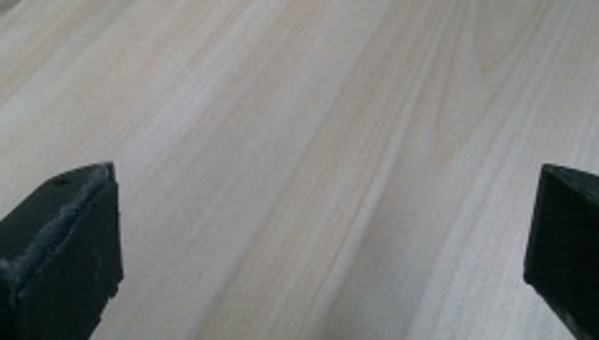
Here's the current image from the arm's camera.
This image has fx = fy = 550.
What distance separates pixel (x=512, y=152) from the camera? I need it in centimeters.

around 17.1 centimeters

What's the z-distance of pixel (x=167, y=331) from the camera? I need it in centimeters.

around 13.2 centimeters

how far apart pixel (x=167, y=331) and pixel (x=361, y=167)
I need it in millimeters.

around 70 millimeters

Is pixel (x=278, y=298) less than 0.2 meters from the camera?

yes

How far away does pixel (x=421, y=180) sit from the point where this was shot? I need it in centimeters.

around 16.2 centimeters

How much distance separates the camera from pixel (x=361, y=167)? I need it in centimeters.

around 16.1 centimeters

